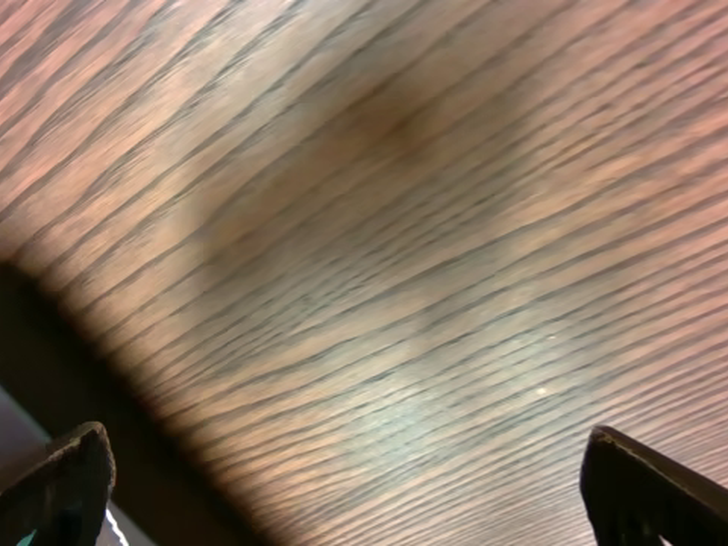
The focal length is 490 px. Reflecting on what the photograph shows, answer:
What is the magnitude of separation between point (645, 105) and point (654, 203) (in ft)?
0.100

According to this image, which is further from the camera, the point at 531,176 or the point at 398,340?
the point at 398,340

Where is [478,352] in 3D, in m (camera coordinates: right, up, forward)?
(0.040, -0.028, 0.175)

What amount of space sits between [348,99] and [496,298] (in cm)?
8.0

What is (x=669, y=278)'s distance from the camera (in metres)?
0.164

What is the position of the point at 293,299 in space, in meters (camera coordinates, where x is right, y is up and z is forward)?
(-0.024, -0.009, 0.166)

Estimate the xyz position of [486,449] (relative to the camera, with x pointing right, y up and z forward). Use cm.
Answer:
(4.7, -6.8, 19.2)

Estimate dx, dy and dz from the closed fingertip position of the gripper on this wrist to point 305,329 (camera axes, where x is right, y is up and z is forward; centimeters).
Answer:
(-1.6, 1.5, 7.6)

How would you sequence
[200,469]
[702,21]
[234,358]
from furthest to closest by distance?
[200,469] > [234,358] > [702,21]

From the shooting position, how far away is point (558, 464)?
0.195 m

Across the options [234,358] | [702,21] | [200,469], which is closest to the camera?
[702,21]

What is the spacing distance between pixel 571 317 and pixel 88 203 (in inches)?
6.40

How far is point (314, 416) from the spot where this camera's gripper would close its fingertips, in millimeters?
94

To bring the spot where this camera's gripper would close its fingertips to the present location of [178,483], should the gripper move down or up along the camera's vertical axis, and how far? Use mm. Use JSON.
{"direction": "down", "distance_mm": 44}

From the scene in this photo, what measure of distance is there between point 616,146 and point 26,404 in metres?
0.185

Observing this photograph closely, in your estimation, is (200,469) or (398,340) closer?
(398,340)

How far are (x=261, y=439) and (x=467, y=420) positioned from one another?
0.260 ft

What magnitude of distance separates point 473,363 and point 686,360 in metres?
0.075

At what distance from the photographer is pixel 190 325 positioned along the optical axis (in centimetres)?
16.9

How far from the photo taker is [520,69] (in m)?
0.138

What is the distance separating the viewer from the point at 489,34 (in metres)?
0.135

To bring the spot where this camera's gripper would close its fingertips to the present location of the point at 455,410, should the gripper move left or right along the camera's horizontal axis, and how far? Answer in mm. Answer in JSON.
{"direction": "right", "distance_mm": 38}

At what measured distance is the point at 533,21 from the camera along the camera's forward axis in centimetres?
13.4

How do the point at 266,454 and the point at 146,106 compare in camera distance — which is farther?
the point at 266,454

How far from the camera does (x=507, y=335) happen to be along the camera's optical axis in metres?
0.172

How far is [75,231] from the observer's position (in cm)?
15.5

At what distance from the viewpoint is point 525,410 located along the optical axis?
0.185 metres
